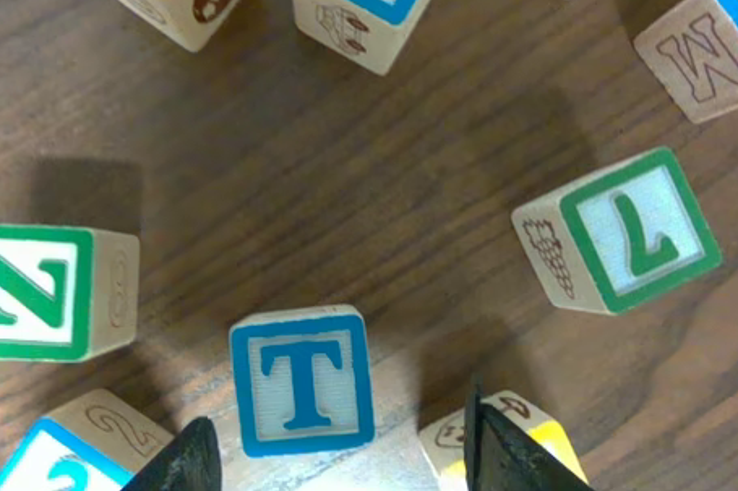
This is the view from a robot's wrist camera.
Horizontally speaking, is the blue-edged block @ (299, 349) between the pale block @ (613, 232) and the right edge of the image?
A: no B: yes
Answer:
A
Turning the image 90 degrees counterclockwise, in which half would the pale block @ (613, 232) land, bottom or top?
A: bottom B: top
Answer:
B
